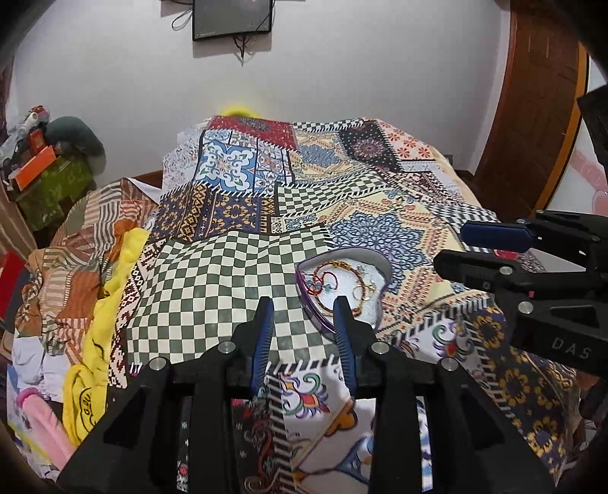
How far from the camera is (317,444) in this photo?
0.138 meters

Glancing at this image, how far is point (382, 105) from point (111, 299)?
1.636m

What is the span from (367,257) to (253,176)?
0.996ft

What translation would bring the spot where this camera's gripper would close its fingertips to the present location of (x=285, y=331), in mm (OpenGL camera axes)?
(-19, -53, -94)

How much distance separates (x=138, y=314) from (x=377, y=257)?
0.289m

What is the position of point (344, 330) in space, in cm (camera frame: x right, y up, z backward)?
(1.7, -3.7, -9.6)

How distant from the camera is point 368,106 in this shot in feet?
4.155

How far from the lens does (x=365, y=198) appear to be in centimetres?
37.3

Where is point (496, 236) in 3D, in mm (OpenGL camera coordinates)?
(127, 6, -116)

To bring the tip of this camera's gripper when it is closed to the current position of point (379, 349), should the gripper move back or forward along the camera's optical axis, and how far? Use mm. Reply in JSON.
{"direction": "back", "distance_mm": 53}

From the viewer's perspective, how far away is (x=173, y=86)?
2.965ft

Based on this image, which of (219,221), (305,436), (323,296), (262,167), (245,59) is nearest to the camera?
(305,436)

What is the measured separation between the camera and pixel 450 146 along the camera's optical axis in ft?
5.244

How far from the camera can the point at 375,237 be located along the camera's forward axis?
296mm

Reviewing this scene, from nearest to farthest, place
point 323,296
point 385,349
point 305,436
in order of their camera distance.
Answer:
point 385,349
point 305,436
point 323,296

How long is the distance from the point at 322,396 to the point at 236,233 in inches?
9.33

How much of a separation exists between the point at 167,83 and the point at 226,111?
40.0cm

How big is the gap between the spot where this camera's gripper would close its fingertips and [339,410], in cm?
11.7

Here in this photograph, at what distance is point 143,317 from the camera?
0.700 feet

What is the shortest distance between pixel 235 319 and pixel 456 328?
0.218 m

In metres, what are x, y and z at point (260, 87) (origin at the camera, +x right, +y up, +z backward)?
(-0.247, 0.865, -1.063)

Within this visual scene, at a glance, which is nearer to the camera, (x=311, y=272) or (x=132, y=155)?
(x=311, y=272)

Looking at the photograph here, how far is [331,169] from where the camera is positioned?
0.538 metres

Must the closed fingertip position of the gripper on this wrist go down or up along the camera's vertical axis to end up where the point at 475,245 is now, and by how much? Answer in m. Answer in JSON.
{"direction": "up", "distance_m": 0.034}

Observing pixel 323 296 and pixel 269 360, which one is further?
pixel 323 296

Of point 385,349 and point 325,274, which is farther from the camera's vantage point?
point 325,274

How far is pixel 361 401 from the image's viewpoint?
167mm
